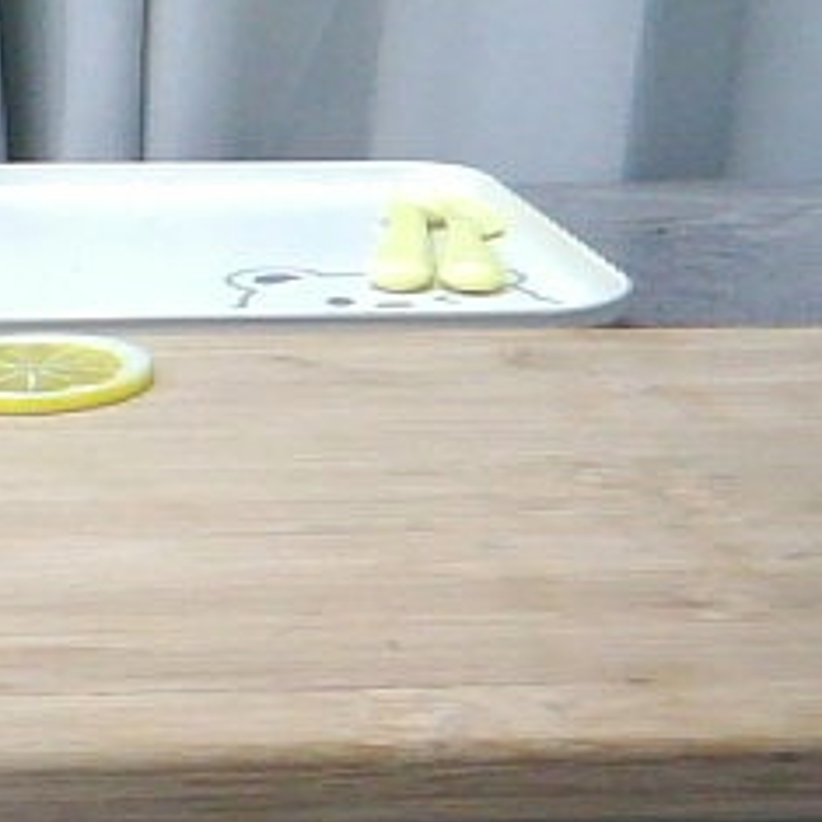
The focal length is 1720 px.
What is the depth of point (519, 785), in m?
0.256
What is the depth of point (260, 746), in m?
0.257
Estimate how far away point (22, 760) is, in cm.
25.5
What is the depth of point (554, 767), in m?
0.255
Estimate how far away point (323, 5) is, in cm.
81.2
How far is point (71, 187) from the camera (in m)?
0.731
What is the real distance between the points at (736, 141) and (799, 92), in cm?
4.0
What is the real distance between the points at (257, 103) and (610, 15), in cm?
16.5
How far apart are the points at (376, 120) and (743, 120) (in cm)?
18.8
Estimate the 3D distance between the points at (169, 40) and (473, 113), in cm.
15.2
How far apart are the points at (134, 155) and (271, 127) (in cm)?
7.4
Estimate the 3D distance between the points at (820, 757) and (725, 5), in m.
0.694
